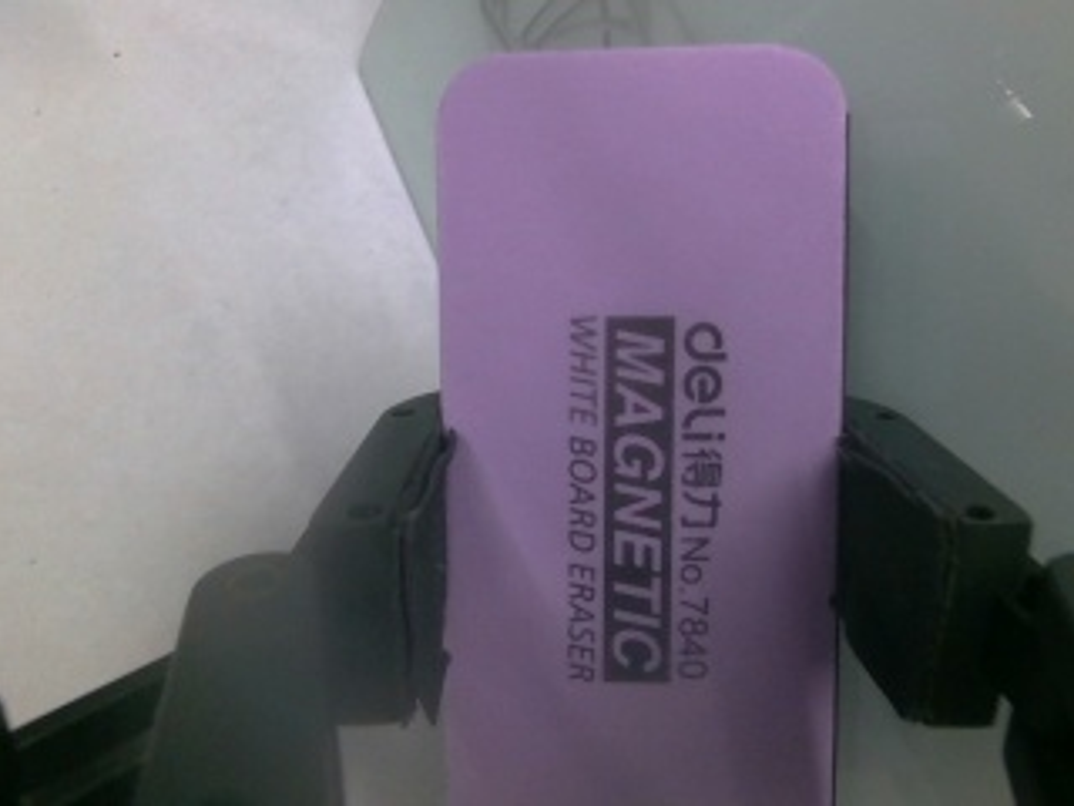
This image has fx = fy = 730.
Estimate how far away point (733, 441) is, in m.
0.086
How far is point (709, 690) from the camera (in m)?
0.087
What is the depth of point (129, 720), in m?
0.062
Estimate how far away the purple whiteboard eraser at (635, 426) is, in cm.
8.6
